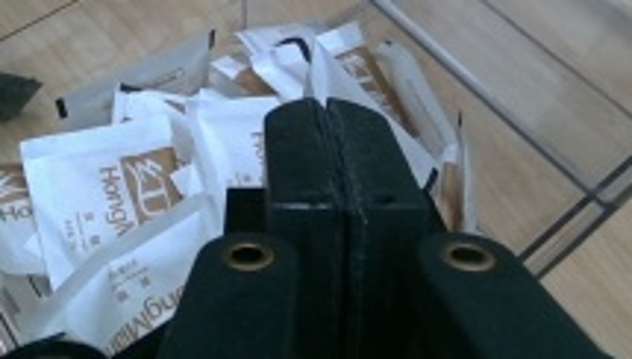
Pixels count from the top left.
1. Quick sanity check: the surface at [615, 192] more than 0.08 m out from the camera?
Yes.
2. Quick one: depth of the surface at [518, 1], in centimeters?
34.2 cm.
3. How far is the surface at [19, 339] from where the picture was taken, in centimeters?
15.4 cm.
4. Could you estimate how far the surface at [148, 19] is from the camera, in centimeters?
22.7 cm.
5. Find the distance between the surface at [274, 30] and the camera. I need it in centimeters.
25.7 cm.
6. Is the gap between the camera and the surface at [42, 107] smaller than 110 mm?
No.
